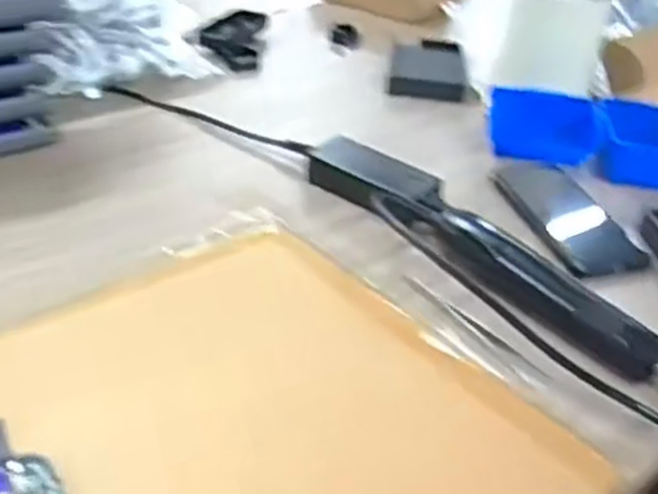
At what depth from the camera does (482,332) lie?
577 millimetres

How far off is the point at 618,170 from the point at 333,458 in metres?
0.468

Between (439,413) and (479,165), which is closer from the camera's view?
(439,413)

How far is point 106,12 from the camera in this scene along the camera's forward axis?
83.9 centimetres

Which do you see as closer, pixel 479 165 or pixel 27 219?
pixel 27 219

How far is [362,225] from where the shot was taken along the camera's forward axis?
69.5 centimetres

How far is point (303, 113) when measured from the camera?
0.937 m

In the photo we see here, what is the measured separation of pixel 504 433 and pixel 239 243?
0.255 meters

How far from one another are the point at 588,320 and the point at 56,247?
1.308ft

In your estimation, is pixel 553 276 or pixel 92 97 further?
pixel 92 97

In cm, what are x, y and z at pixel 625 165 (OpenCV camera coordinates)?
(29.5, -8.1, 80.4)

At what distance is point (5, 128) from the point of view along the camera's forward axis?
30.23 inches

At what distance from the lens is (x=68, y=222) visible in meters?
0.665

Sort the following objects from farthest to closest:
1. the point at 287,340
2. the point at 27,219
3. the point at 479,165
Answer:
the point at 479,165
the point at 27,219
the point at 287,340

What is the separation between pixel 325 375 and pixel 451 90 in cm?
48.6

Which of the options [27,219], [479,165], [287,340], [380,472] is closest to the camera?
[380,472]

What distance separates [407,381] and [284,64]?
0.597 meters

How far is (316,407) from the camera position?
525mm

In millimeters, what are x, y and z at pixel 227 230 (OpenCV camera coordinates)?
(-82, -13, 664)

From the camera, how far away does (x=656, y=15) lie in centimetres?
113.9

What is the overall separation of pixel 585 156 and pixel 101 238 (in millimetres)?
471

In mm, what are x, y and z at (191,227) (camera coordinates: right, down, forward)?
(-111, -16, 666)

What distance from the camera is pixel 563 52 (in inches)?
35.00
